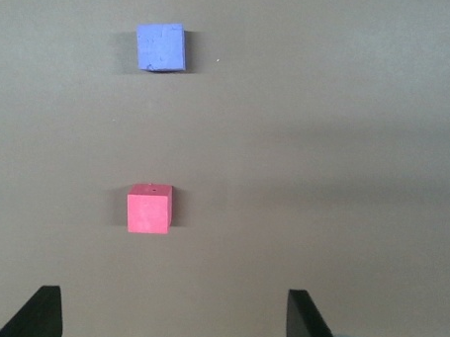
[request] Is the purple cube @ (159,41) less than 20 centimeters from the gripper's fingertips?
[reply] No
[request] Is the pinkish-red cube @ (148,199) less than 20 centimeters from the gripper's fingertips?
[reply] No
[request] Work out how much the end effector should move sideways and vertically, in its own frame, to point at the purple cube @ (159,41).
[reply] Left by 4.3 centimeters / up by 19.8 centimeters
